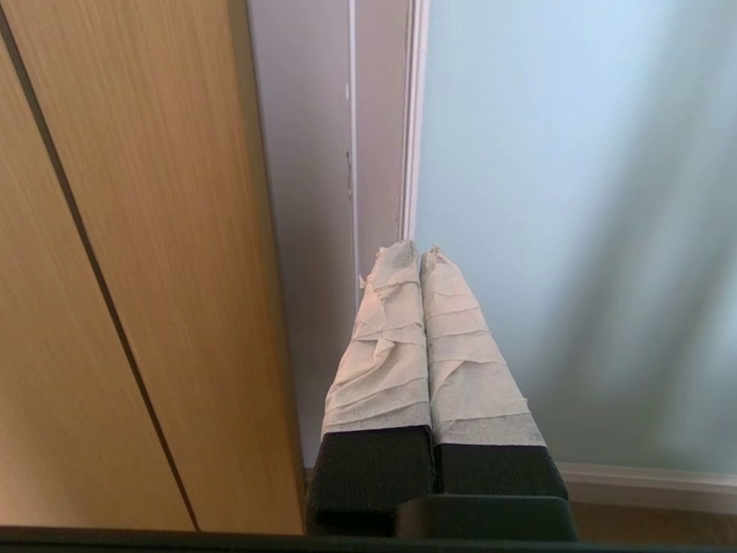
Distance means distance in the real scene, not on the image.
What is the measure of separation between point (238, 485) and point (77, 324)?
0.30 m

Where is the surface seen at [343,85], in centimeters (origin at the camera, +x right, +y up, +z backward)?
(-2.3, 17.6, -46.3)

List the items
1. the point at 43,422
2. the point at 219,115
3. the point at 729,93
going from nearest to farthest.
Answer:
the point at 219,115 → the point at 729,93 → the point at 43,422

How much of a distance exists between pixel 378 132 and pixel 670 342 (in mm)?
464

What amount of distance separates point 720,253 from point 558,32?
0.32 metres

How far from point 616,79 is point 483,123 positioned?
0.406ft

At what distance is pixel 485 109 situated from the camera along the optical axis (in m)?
0.48

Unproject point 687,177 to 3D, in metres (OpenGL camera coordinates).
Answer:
(0.326, 0.102, -0.511)

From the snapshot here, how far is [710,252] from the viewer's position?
0.56 m

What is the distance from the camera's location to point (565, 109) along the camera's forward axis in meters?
0.48

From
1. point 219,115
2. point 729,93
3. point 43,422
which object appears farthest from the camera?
point 43,422

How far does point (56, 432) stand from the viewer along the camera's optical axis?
0.62 metres

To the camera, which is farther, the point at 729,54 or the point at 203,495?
the point at 203,495

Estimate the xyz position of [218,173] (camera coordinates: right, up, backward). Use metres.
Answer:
(-0.121, 0.083, -0.404)

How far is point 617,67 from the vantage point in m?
0.46

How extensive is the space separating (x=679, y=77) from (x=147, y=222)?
1.621 ft

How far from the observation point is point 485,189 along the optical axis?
534mm

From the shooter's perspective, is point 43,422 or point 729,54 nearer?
point 729,54

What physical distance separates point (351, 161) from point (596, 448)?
61.1 centimetres

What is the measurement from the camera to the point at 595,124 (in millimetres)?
487

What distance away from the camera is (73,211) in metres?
0.43

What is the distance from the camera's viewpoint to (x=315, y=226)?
55.4 cm

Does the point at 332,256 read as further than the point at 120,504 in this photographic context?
No
